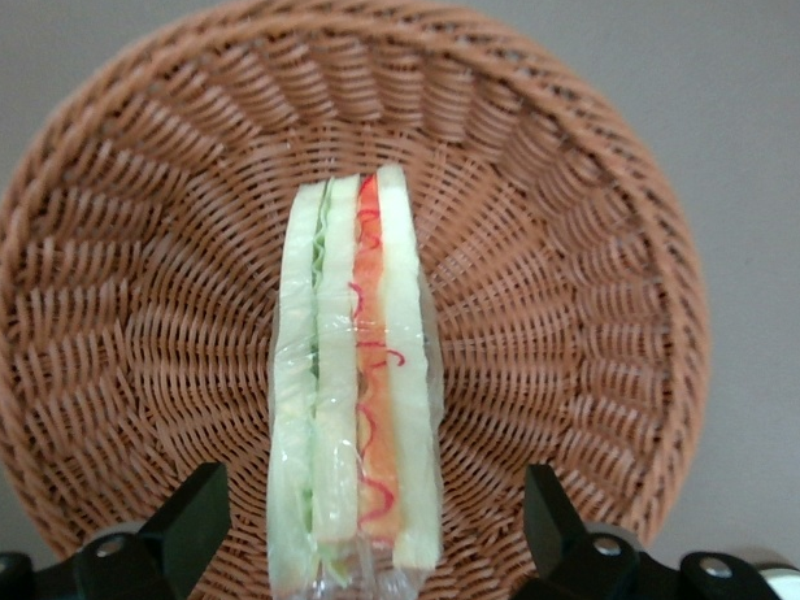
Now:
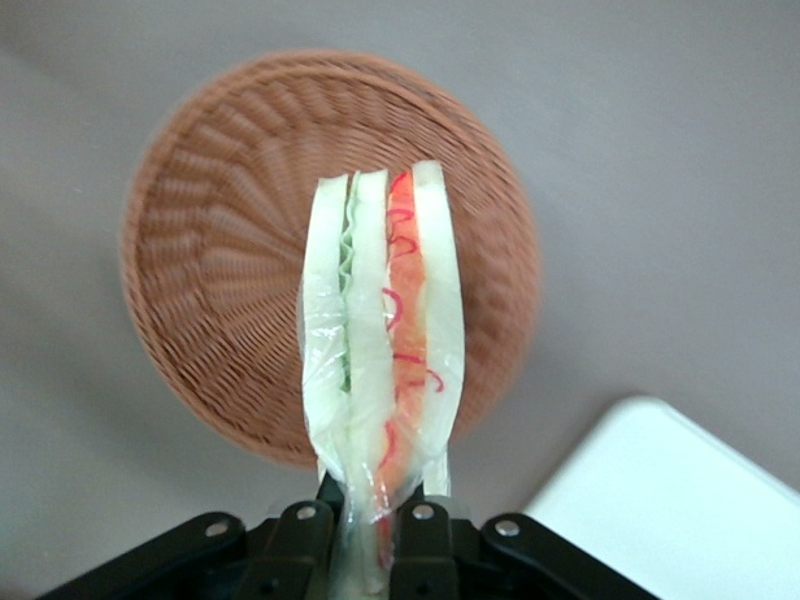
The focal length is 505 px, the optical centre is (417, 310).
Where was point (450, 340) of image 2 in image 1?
moved
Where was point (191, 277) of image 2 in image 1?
[108, 351]
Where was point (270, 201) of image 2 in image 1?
[254, 238]
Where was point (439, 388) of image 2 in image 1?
moved
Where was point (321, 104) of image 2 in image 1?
[360, 88]
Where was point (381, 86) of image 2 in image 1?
[482, 64]
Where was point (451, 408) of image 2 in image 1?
moved
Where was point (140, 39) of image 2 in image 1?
out of view
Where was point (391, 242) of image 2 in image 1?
moved
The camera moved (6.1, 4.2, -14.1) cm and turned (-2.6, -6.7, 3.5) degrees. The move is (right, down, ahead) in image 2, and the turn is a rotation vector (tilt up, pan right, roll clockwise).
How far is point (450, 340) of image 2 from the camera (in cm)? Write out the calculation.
Same point in image 1: it moved, so can't triangulate
Estimated depth ≈ 14.8 cm
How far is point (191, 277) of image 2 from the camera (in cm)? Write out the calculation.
Same point in image 1: (108, 351)
Lens distortion: small
With the camera's turn undone = (108, 351) rotated by (2.6, 6.7, -3.5) degrees = (187, 342)
Disparity in y = 342 - 277 = 65 px
Pixels from centre = 342 - 310 = 32 px
Depth = (focal length × move down - pixels from centre × move ahead) / disparity = (505 × 4.2 - 32 × (-14.1)) / 65 = (2121 - (-451.2)) / 65 = 2572.2 / 65 = 39.6 cm
